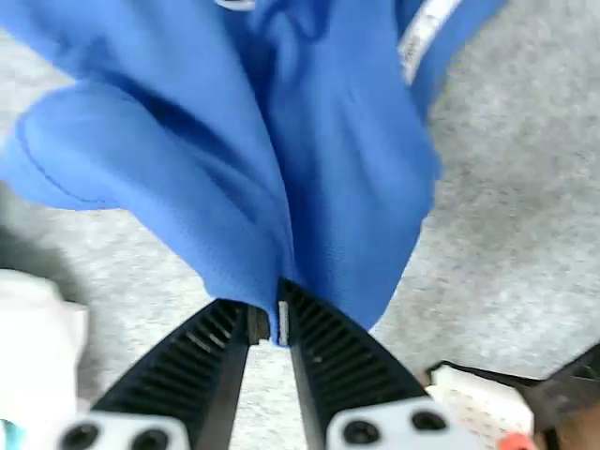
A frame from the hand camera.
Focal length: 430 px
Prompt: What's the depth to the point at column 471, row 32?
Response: It's 8 in away.

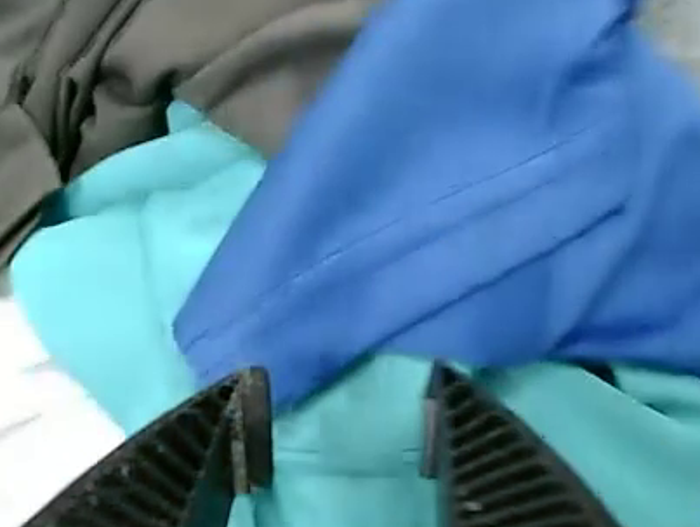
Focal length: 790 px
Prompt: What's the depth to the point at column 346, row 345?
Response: It's 7 in away.

